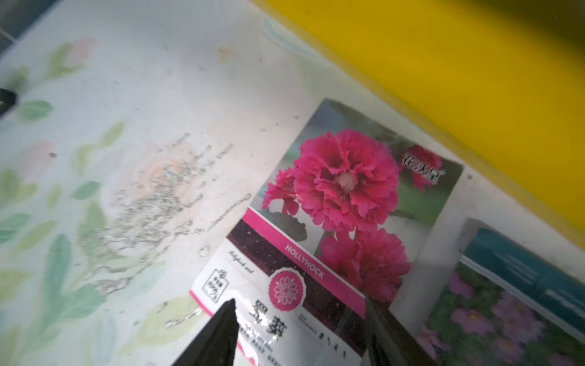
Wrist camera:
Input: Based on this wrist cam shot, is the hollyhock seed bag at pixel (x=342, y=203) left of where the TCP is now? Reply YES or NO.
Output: NO
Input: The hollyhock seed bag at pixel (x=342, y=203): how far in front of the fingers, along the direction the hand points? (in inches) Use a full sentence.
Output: The fingertips would come level with the hollyhock seed bag at pixel (x=342, y=203) after a forward move of 2.5 inches.
